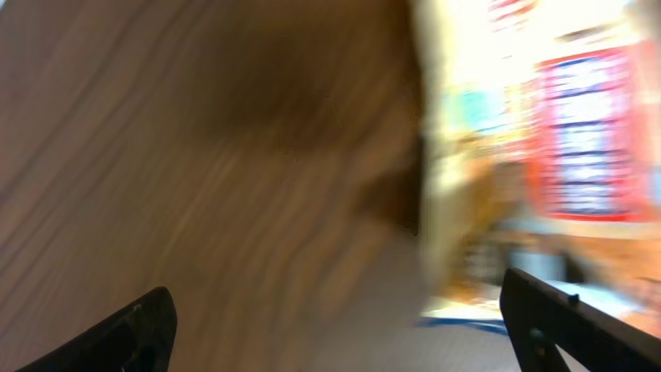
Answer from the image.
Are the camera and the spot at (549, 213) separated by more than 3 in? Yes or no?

yes

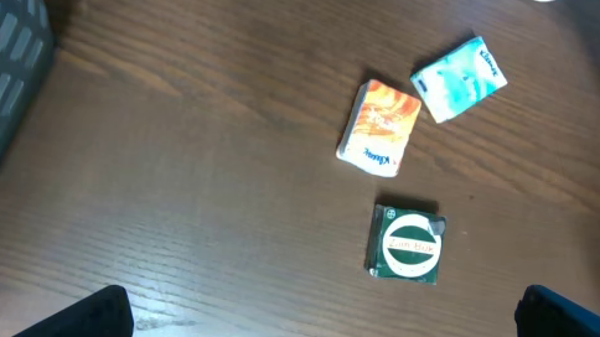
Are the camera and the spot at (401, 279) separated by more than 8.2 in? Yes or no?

yes

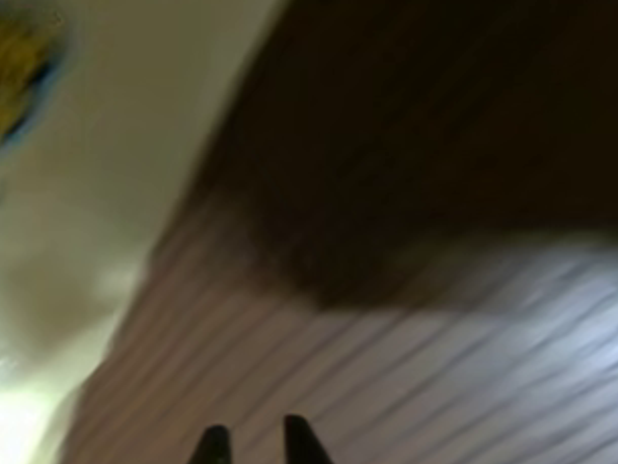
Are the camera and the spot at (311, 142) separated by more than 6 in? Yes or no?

no

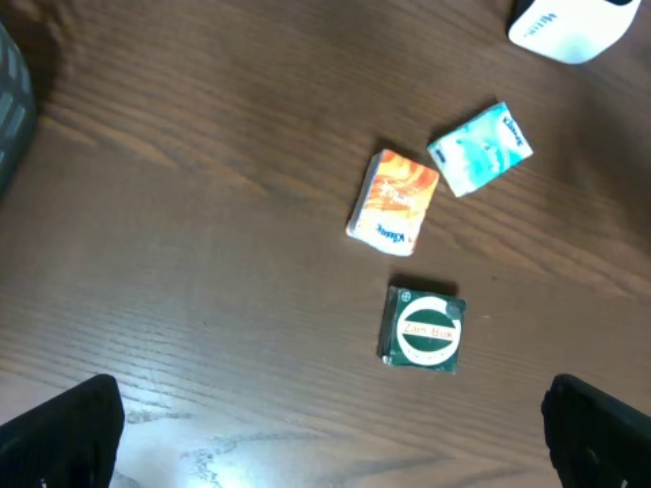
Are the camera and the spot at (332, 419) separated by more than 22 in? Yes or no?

no

